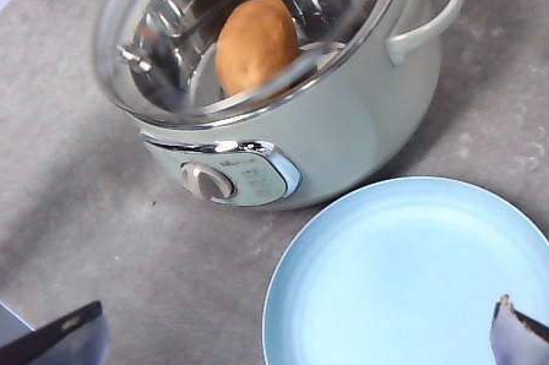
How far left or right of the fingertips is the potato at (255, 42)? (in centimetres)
3.3 centimetres left, roughly.
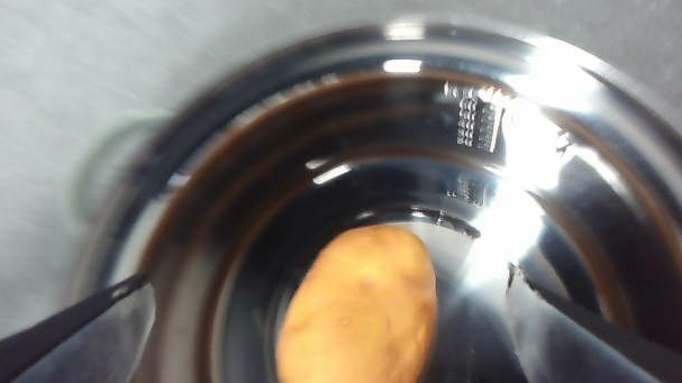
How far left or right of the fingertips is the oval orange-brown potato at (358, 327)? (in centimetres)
1.1 centimetres right, roughly.
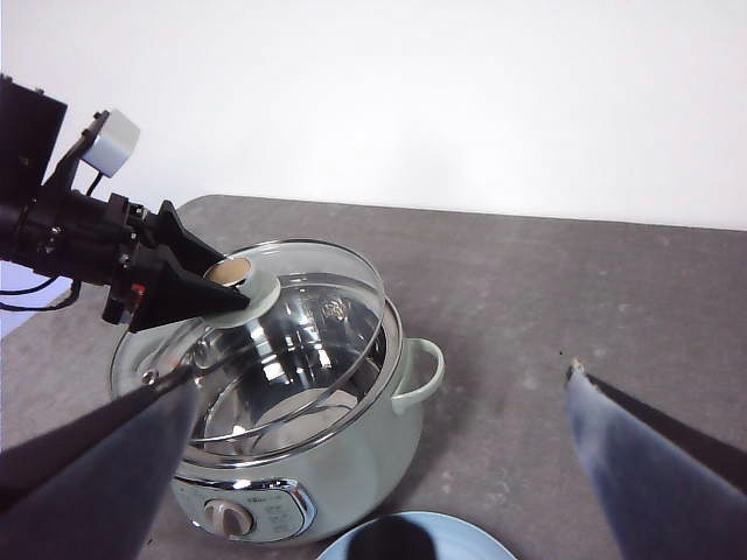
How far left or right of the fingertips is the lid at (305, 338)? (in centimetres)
8.2 centimetres left, roughly.
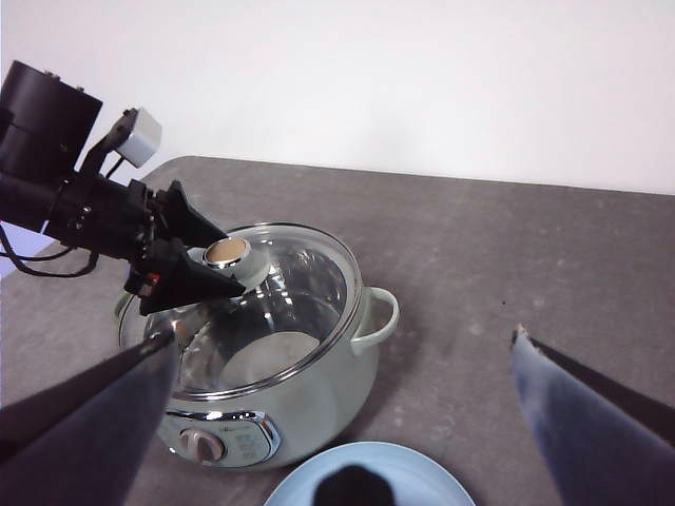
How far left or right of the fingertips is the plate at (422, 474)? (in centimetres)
6.9 centimetres right, roughly.
